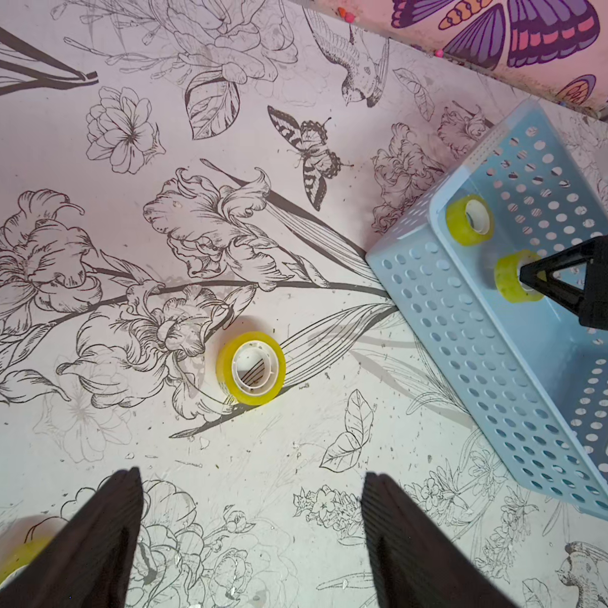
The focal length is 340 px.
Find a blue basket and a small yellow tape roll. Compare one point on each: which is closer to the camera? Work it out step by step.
Blue basket: pixel (562, 393), depth ≈ 36.9 cm
Small yellow tape roll: pixel (252, 368), depth ≈ 25.5 cm
Compare the depths: 25.5 < 36.9
Answer: small yellow tape roll
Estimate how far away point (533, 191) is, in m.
0.332
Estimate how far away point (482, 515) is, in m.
0.309
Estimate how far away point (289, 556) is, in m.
0.240
